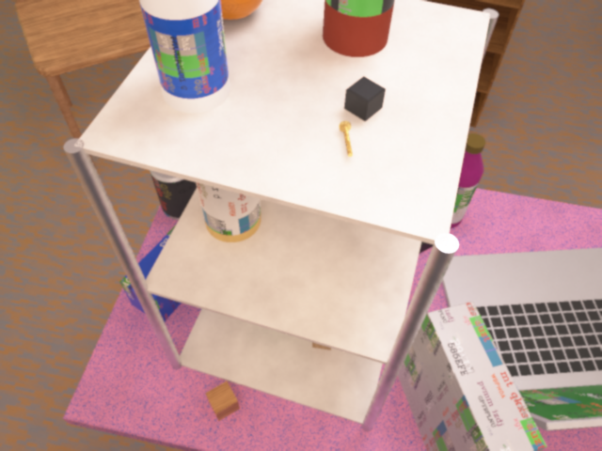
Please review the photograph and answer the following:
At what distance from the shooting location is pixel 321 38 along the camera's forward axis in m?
0.486

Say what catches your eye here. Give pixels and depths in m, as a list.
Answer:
- block [222,400]: 0.710 m
- bolt [345,130]: 0.410 m
- cube [364,99]: 0.409 m

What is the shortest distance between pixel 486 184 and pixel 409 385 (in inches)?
54.33

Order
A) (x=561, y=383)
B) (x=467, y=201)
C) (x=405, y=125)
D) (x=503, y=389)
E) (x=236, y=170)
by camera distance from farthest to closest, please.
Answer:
(x=467, y=201)
(x=561, y=383)
(x=503, y=389)
(x=405, y=125)
(x=236, y=170)

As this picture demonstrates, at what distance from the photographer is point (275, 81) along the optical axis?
45.1 cm

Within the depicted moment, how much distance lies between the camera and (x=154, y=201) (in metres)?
1.876

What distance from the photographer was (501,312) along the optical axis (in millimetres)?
817

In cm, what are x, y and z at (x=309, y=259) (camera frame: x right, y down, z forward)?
(1.0, 3.9, 61.2)

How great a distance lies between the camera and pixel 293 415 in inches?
28.96

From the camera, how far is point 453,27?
499 mm

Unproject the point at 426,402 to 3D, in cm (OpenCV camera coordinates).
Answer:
(15.7, 22.2, 67.1)

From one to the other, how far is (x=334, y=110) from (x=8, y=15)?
8.639 ft

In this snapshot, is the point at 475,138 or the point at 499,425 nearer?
the point at 499,425

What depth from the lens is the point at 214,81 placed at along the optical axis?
411 mm

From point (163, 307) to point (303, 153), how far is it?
46.7 cm

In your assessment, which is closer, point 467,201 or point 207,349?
point 207,349

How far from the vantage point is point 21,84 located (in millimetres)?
2218

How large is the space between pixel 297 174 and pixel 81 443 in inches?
51.91
